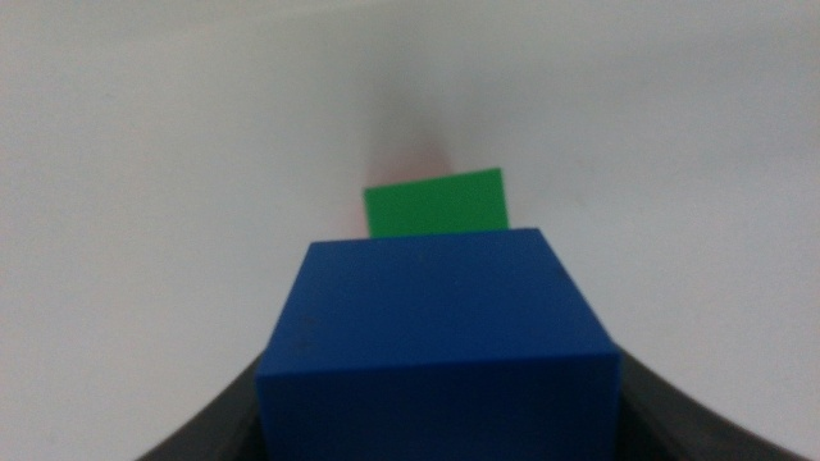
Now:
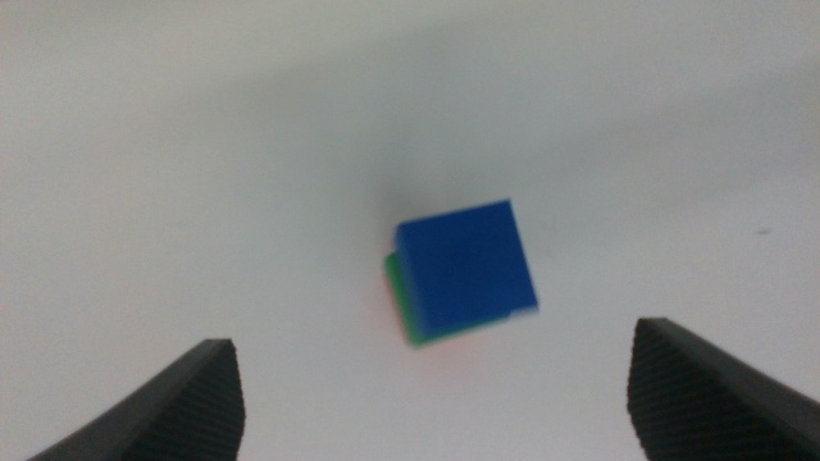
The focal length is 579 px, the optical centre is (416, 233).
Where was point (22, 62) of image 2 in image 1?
out of view
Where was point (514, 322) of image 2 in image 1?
hidden
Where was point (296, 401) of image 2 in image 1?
[221, 338]
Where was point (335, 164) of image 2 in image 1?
[307, 35]
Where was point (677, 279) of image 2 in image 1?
[728, 259]
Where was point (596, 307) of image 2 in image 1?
[617, 279]
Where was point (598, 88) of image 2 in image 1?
out of view
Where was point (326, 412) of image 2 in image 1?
hidden
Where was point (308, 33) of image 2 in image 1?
out of view
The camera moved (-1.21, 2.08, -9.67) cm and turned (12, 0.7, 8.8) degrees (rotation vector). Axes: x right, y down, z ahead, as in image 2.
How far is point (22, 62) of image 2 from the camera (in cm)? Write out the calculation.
In image 1: out of view, so can't triangulate
Estimated depth ≈ 40.4 cm
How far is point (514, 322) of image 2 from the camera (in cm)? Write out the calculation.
In image 1: hidden, so can't triangulate
Estimated depth ≈ 39.0 cm
